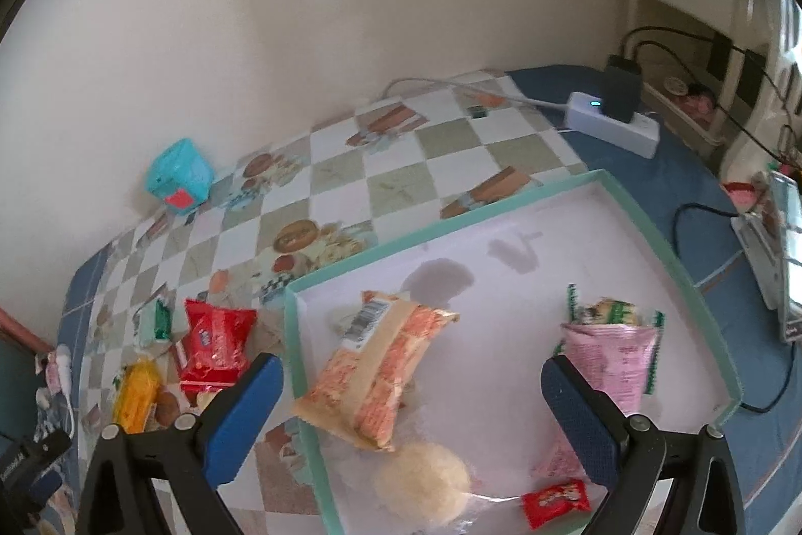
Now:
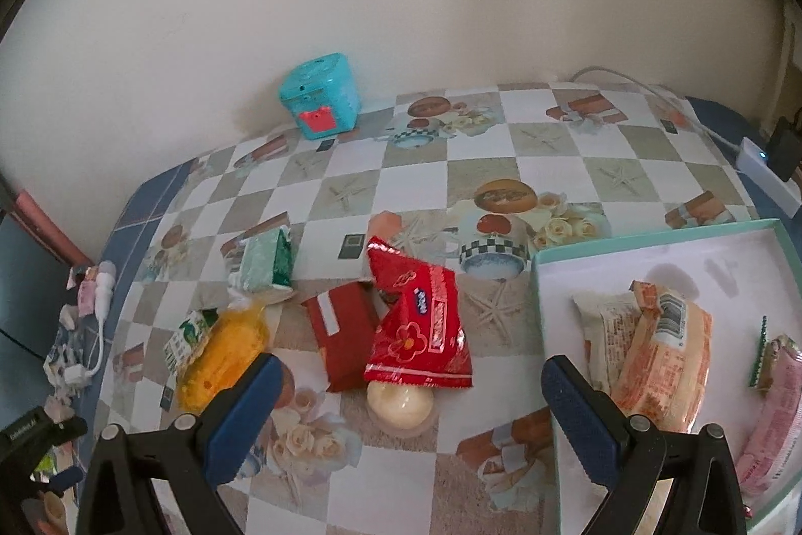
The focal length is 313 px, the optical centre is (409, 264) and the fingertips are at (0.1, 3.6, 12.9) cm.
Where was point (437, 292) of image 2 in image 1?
[217, 329]
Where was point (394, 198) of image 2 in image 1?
[225, 257]
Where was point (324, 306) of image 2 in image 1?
[179, 349]
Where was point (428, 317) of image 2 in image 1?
[210, 347]
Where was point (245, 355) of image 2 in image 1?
[143, 392]
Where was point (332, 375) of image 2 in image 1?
[187, 396]
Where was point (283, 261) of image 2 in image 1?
[163, 321]
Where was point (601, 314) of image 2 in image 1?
[341, 325]
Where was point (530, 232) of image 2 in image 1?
[308, 263]
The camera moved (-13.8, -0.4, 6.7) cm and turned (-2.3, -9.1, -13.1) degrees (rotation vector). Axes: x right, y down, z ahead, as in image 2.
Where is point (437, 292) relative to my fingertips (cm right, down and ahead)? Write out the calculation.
In image 1: (217, 329)
Lens distortion: too large to triangulate
Depth ≈ 16.5 cm
Right of the camera = (x − centre x) × depth ÷ focal length = (437 − 409) × 16.5 ÷ 313 = 1.5 cm
Down from the camera = (y − centre y) × depth ÷ focal length = (292 − 264) × 16.5 ÷ 313 = 1.5 cm
Offset = (right, down, depth) − fingertips = (1.5, 1.5, 16.5) − (0.1, 3.6, 12.9) = (1.4, -2.1, 3.6) cm
If I closed now, would that point be between the fingertips? no
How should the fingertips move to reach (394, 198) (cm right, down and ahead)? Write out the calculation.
In image 1: (225, 257)
Lens distortion: too large to triangulate
Depth ≈ 27.9 cm
Right of the camera = (x − centre x) × depth ÷ focal length = (394 − 409) × 27.9 ÷ 313 = -1.3 cm
Down from the camera = (y − centre y) × depth ÷ focal length = (198 − 264) × 27.9 ÷ 313 = -5.9 cm
Offset = (right, down, depth) − fingertips = (-1.3, -5.9, 27.9) − (0.1, 3.6, 12.9) = (-1.4, -9.5, 15.0) cm
If I closed now, would that point be between the fingertips? no
